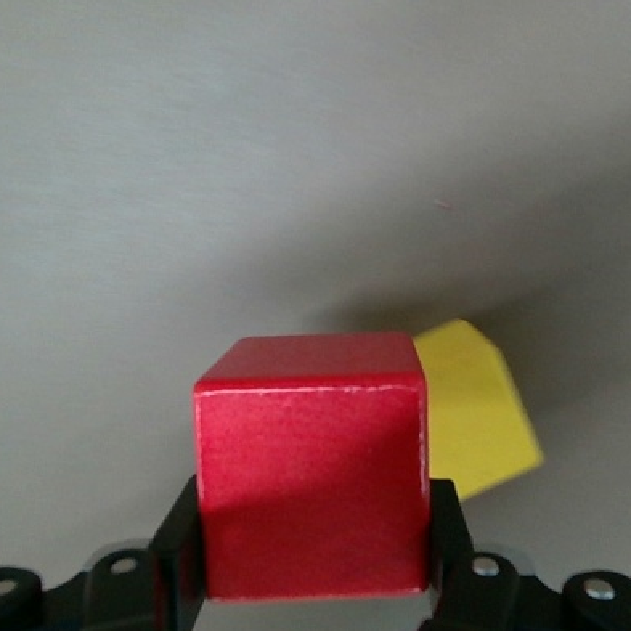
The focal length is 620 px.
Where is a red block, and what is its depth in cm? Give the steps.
Pixel: (310, 421)
Edge pixels: (198, 470), (426, 463)
Span in the image = √((426 - 198)² + (470 - 463)²) = 228 px
True span ≈ 4.9 cm
Distance from the camera = focal length × true span / span in the image = 620 × 4.9 / 228 = 13.3 cm
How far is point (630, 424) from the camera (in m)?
0.29
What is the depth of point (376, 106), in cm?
25.8
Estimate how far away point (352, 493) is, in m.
0.13
